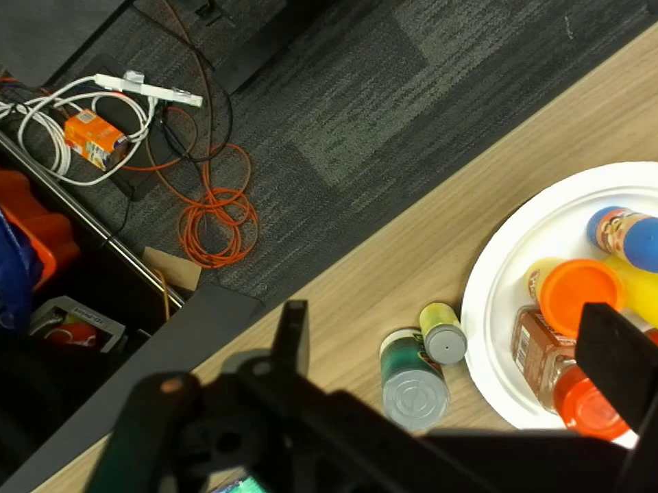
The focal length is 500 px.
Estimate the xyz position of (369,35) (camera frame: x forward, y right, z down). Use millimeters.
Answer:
(1320, 106, -555)

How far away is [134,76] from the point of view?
138.1 centimetres

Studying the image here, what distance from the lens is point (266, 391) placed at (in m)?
0.107

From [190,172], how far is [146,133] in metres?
0.156

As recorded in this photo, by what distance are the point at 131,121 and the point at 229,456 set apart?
4.788 ft

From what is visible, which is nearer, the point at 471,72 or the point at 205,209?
the point at 471,72

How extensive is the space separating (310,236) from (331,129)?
1.022 feet

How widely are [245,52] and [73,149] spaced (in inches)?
22.36

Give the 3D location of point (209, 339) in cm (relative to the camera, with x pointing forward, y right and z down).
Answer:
(124.2, -29.2, 22.9)

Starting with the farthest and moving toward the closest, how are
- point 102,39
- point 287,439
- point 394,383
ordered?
point 102,39, point 394,383, point 287,439

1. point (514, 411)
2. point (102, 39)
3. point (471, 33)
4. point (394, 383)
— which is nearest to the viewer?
point (394, 383)

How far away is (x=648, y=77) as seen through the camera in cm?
32.8

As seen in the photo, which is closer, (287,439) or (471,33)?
(287,439)

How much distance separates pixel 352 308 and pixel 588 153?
0.663 feet

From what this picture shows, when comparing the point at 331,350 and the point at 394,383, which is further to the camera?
the point at 331,350

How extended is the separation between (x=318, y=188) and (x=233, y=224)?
0.272 meters

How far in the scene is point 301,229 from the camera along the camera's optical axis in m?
1.469

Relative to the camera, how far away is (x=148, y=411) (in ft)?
0.330

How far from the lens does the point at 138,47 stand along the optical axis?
1.380 metres

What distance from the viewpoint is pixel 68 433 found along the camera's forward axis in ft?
2.553

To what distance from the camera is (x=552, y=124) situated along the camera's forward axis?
341mm

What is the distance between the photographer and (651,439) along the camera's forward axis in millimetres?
83

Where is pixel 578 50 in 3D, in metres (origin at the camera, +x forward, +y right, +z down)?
(1.283, 0.649, -0.511)
